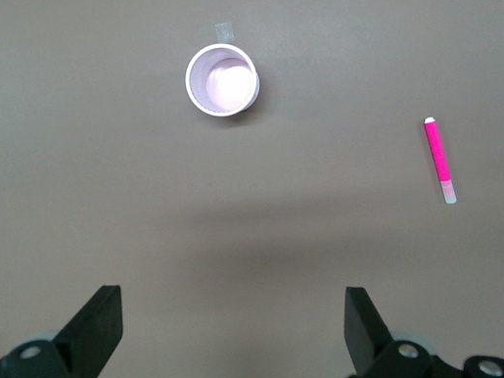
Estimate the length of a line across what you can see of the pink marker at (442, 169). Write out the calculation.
True size: about 13.4 cm
Opposite edges: (428, 117), (451, 202)
Size in the image = sqrt((451 - 428)^2 + (202 - 117)^2) = 88 px
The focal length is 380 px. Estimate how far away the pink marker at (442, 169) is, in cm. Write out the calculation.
Distance from the camera = focal length * true size / size in the image = 380 * 13.4 / 88 = 57.9 cm
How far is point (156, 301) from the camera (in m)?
0.614
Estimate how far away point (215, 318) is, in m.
0.611
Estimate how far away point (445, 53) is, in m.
0.544
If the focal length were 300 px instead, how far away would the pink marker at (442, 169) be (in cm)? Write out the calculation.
Distance from the camera = focal length * true size / size in the image = 300 * 13.4 / 88 = 45.7 cm
